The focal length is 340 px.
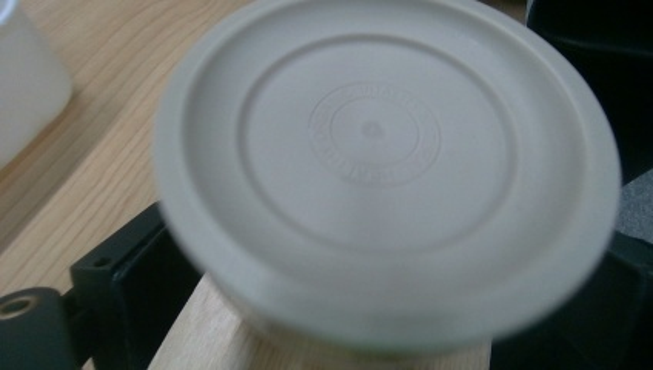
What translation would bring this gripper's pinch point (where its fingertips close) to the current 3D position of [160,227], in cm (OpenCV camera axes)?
(-4.6, 0.2, -4.0)

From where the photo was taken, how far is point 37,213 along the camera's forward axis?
14.3 cm

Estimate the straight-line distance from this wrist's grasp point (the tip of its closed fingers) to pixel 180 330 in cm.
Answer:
7.8

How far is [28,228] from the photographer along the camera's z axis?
14.0 cm

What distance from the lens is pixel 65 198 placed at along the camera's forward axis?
0.148 m

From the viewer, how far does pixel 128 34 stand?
20.3cm

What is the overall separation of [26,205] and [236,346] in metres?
0.113

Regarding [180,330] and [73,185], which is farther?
[73,185]

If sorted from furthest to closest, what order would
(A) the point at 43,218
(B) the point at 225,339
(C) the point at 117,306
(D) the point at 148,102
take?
(D) the point at 148,102 > (A) the point at 43,218 > (B) the point at 225,339 > (C) the point at 117,306

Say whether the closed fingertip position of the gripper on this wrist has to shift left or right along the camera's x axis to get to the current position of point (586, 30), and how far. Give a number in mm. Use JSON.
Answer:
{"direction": "right", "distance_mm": 147}

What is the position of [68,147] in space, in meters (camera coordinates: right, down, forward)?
(-0.125, -0.019, 0.161)

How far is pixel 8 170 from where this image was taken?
0.505 feet

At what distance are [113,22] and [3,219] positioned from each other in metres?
0.135

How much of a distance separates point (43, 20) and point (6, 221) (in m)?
0.142

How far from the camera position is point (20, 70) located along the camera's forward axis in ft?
0.451

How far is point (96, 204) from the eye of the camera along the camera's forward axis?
14.6 centimetres

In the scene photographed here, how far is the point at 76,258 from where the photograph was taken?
0.134 metres

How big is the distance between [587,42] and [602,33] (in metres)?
0.014

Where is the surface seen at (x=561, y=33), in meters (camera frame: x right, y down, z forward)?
(0.141, -0.091, 0.199)

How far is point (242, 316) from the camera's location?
0.124 m

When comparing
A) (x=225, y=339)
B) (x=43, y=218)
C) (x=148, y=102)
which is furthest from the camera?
(x=148, y=102)

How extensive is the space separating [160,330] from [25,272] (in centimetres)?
10.1

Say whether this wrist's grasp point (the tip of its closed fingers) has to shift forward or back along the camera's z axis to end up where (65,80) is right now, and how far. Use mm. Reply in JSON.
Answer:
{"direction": "forward", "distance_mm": 49}

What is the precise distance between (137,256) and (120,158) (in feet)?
0.377

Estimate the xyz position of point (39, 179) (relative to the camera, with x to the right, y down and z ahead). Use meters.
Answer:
(-0.132, -0.003, 0.152)

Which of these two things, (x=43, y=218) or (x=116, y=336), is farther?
(x=43, y=218)

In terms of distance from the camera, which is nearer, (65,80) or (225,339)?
(225,339)
